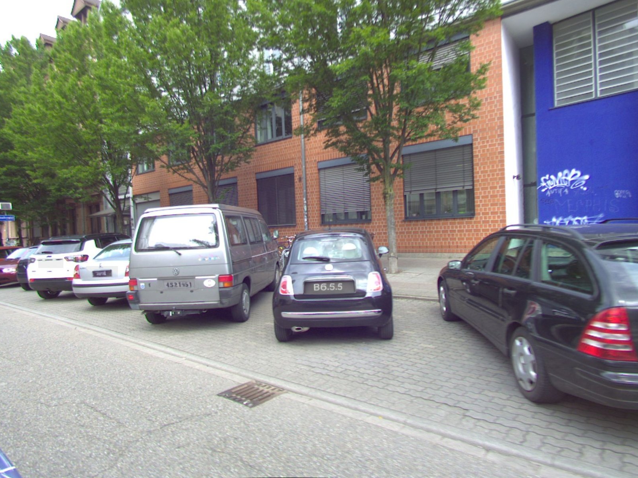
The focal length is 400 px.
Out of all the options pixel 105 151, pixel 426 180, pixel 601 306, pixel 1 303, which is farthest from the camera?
pixel 105 151

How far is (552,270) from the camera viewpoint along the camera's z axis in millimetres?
3416

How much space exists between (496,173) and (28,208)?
25749 millimetres

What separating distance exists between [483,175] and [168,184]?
17.1 metres

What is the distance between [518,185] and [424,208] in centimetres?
309

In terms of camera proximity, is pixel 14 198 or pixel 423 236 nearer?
pixel 423 236

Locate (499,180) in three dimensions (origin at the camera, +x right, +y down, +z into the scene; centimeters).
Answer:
(536, -171, 1233)

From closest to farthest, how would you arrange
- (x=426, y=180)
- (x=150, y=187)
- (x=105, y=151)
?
(x=426, y=180), (x=105, y=151), (x=150, y=187)

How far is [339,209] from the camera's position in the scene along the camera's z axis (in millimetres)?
15763

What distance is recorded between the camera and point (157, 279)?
5.93 metres

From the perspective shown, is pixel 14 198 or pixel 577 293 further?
pixel 14 198

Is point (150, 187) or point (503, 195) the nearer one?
point (503, 195)

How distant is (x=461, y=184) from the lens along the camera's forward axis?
42.9 feet

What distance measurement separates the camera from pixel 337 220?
1593 centimetres

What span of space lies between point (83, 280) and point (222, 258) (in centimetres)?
389

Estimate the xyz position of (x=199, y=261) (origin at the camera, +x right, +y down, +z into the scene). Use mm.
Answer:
(-1812, 338, 5897)

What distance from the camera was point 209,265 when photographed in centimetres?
591

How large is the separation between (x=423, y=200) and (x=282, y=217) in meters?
5.82

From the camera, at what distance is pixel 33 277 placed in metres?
9.27

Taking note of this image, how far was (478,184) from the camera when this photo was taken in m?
12.7

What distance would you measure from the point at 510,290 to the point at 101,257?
8.08 metres

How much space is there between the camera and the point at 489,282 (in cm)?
464

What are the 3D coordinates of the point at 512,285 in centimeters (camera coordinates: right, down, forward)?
(184, 43, 395)
